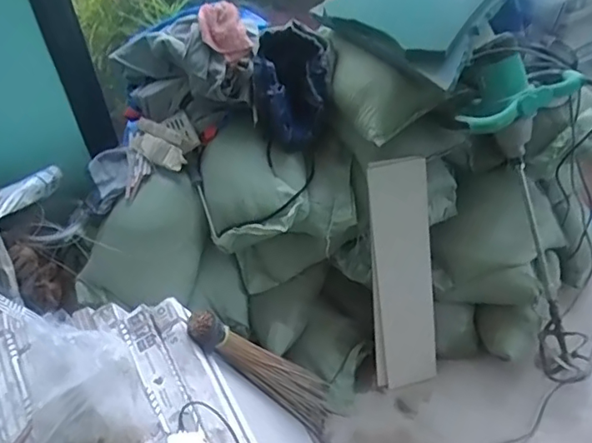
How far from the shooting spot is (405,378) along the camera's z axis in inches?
56.40

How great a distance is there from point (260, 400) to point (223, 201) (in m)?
0.430

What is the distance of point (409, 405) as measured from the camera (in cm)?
140.1

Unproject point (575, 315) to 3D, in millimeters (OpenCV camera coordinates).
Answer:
(737, 247, 1487)

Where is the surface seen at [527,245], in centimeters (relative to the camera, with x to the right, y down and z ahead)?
(57.5, 5.9, 140.2)

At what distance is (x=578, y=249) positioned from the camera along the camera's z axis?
1490 mm

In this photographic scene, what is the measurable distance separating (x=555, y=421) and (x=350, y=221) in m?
0.701

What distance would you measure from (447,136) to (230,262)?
1.869ft

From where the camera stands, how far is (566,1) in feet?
4.712

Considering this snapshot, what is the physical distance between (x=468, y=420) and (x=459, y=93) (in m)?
0.789

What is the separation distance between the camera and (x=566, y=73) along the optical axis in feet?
3.901

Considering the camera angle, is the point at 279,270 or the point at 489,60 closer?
the point at 489,60

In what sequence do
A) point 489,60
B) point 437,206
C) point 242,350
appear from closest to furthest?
point 242,350 → point 489,60 → point 437,206

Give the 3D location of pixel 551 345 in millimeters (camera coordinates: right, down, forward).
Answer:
(635, 308, 1401)

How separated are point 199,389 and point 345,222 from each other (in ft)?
1.853

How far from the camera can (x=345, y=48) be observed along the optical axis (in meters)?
1.271

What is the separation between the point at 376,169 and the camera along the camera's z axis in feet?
4.047

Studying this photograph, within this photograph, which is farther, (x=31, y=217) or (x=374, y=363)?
(x=374, y=363)

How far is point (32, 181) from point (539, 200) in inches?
47.79

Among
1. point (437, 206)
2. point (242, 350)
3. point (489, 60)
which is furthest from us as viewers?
point (437, 206)

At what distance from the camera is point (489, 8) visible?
1.284m

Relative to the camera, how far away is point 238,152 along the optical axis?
123.8 cm
